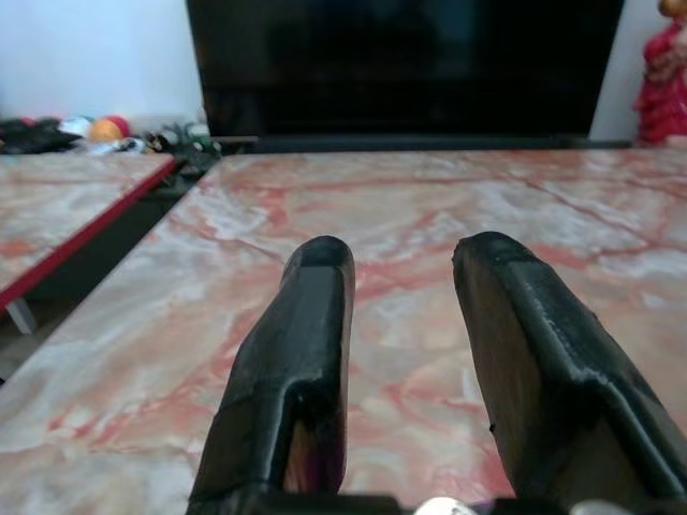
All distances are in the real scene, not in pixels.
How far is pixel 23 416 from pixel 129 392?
0.221 feet

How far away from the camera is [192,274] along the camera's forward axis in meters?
0.442

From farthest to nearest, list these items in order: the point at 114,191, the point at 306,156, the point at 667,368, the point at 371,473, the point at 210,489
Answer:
the point at 306,156, the point at 114,191, the point at 667,368, the point at 371,473, the point at 210,489

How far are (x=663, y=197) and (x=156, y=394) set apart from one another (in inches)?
25.27

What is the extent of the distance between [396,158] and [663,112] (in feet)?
2.484

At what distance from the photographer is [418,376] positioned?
12.25 inches

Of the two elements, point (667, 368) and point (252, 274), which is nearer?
point (667, 368)

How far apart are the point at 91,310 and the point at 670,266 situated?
0.558 meters

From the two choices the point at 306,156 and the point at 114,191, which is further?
the point at 306,156

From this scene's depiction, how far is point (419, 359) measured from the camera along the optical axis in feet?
1.066

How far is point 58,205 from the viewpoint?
2.048 feet

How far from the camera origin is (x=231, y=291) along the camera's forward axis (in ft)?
1.354

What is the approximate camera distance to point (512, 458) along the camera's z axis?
0.074 metres

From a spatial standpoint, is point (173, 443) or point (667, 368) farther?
point (667, 368)

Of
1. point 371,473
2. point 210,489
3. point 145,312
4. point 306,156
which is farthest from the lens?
point 306,156

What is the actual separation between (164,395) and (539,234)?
0.414m

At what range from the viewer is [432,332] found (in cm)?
35.2

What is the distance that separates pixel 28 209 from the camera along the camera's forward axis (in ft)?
2.001

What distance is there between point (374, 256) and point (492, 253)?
14.75 inches

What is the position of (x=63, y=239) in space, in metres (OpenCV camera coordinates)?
(-0.348, -0.016, 0.527)

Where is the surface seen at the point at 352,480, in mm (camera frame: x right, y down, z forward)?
(4, 130, 245)

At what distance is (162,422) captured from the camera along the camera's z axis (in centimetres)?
28.4

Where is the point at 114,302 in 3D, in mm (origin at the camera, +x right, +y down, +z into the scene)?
(-219, 47, 405)
